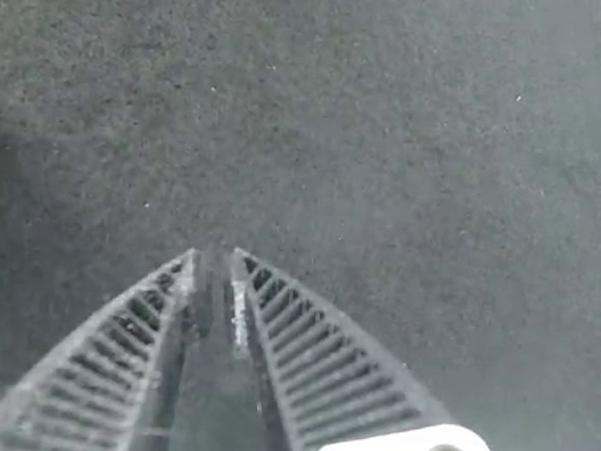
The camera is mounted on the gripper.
Which of the point at (93, 65) and the point at (454, 110) is at the greater distance from the camera? -> the point at (454, 110)
In this picture, how far from the camera is the point at (44, 74)? -> 6.5 inches
Judge whether the point at (510, 281) lies more than 4 inches away from the camera. -> yes
I'd like the distance from the camera to the point at (235, 36). -> 7.6 inches
